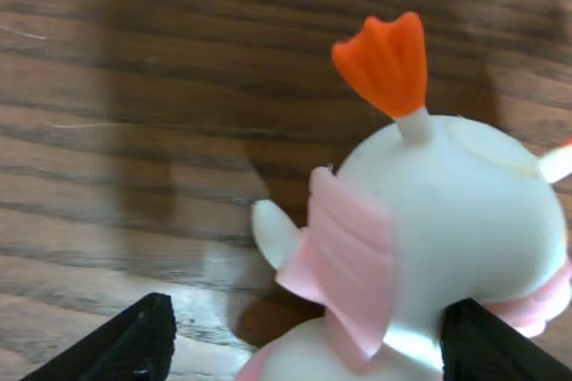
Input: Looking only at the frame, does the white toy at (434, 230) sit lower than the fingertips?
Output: No.
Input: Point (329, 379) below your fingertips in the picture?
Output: Yes.
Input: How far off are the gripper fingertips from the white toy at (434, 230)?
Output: 1.4 in.
